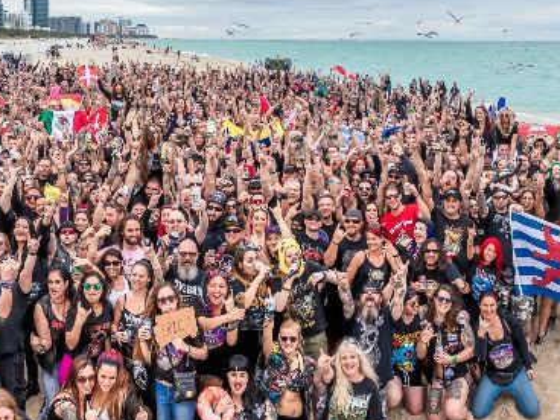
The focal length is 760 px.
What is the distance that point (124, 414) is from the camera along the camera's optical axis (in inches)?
211

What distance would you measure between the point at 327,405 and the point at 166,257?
194 centimetres

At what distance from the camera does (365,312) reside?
6.48 metres

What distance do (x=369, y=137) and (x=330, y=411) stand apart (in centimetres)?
1067

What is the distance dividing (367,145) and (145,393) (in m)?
8.37

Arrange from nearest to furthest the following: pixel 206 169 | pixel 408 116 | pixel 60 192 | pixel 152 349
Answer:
pixel 152 349 < pixel 60 192 < pixel 206 169 < pixel 408 116

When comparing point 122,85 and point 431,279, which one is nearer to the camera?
point 431,279

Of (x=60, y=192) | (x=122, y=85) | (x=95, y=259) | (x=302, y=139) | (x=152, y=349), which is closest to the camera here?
(x=152, y=349)

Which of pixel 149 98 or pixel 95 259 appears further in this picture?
pixel 149 98

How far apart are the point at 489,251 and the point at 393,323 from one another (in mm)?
1692

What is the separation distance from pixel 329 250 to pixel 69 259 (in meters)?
2.48

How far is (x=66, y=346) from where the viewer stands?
5.72 metres

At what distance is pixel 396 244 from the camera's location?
25.7 ft

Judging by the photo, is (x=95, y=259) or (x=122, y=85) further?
(x=122, y=85)

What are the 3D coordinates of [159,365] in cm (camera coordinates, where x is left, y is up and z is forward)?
(90, -116, 555)

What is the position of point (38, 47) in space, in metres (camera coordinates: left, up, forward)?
(20.10, 13.69, 60.83)

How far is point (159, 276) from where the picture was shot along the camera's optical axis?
614cm

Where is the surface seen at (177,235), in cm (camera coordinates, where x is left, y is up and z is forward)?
(100, -24, 725)

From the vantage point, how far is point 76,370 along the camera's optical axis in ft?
17.0

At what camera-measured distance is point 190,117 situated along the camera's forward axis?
18817 mm

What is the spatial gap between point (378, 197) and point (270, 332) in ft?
11.7

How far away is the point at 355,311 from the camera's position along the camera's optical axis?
22.3ft

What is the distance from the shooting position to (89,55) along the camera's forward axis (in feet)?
224
